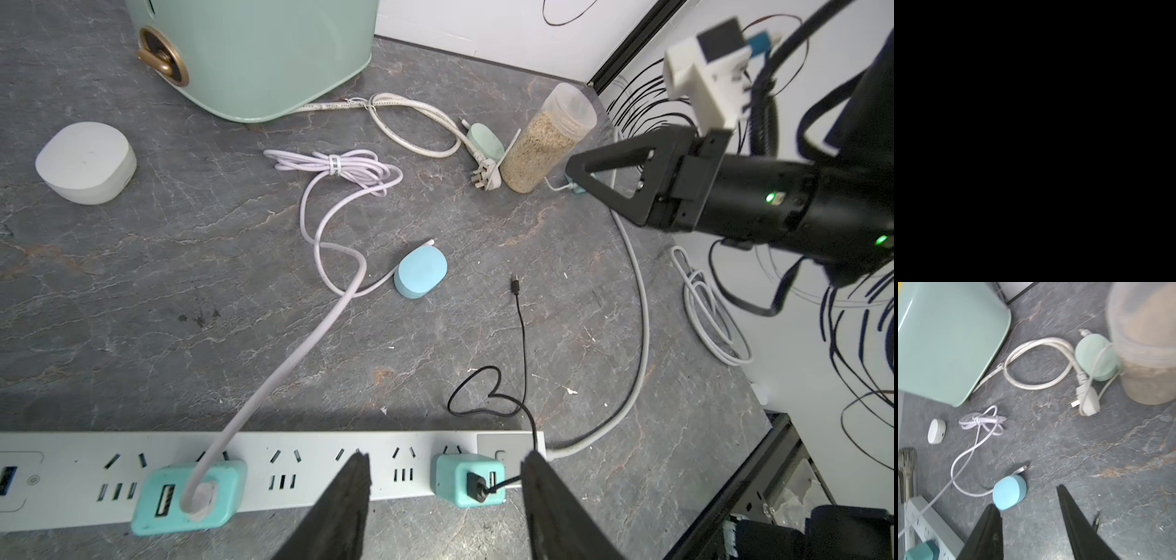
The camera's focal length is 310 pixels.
Horizontally, the grain jar at pixel [546, 142] is offset from the gripper to the right.
In the camera picture, the jaws need to travel toward the grain jar at pixel [546, 142] by going up.
Along the tool axis, the teal adapter at pixel [461, 478] sits beyond the tool tip by seventy-two millimetres.
